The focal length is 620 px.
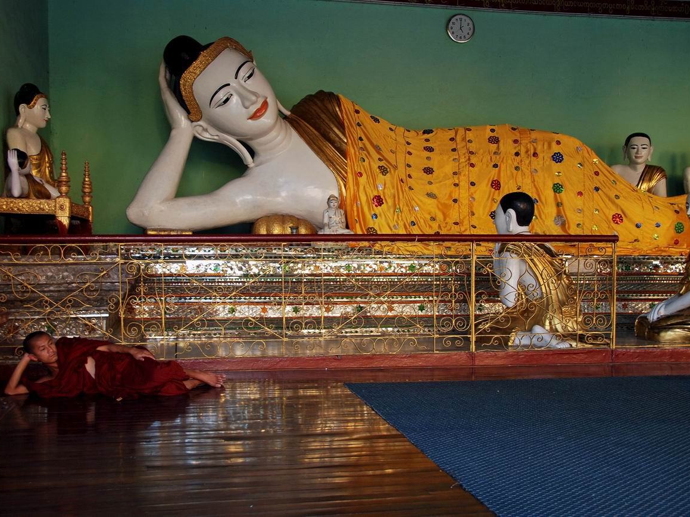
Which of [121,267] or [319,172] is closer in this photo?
[121,267]

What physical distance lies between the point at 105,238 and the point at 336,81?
3185mm

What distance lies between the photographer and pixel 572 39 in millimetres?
6070

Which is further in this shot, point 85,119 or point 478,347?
point 85,119

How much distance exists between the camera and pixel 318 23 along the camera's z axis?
18.7ft

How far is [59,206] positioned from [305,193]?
1.70m

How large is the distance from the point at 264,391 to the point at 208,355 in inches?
28.2

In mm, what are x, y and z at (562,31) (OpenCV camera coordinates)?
(2097, -2190, 6057)

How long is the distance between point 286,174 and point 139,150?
62.5 inches

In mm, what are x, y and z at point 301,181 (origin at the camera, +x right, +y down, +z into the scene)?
(-326, -580, 4676)

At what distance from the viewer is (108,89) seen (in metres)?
5.39

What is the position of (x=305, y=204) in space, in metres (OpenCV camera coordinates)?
(-0.30, -0.40, 4.68)

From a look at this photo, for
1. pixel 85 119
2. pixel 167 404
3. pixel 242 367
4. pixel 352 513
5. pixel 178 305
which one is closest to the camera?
pixel 352 513

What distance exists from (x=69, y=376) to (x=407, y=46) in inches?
170

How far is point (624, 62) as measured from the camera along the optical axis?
242 inches

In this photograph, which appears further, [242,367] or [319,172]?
[319,172]

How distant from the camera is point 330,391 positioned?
2816 millimetres

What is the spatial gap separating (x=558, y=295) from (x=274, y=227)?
1985mm

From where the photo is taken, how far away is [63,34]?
210 inches

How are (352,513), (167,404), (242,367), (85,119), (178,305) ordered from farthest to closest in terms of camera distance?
1. (85,119)
2. (178,305)
3. (242,367)
4. (167,404)
5. (352,513)

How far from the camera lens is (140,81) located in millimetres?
5433

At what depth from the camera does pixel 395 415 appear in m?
2.41

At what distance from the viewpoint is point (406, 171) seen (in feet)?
16.0
